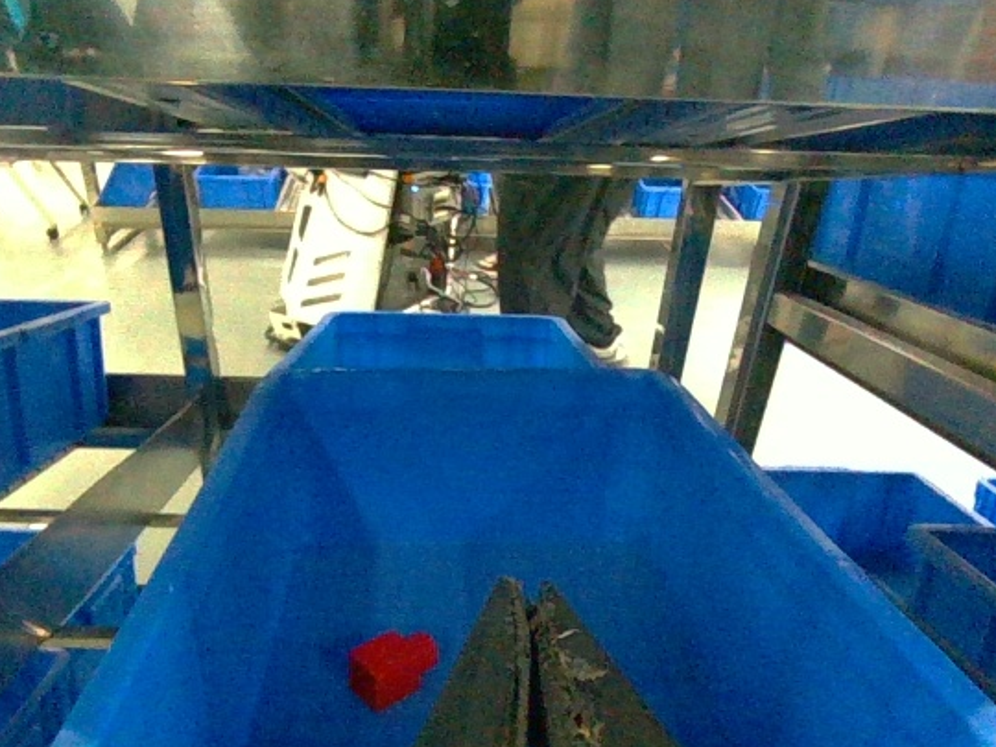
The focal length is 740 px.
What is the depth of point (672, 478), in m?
0.559
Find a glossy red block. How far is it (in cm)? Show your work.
Location: (393, 664)
Edge pixels: (350, 688), (438, 644)
Span in the image = √((438 − 350)² + (688 − 644)²) = 98 px
Real span ≈ 6.6 cm
Depth = focal length × real span ÷ span in the image = 740 × 6.6 ÷ 98 = 49.8 cm
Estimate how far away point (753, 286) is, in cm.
97.6
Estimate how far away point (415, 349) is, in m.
1.040
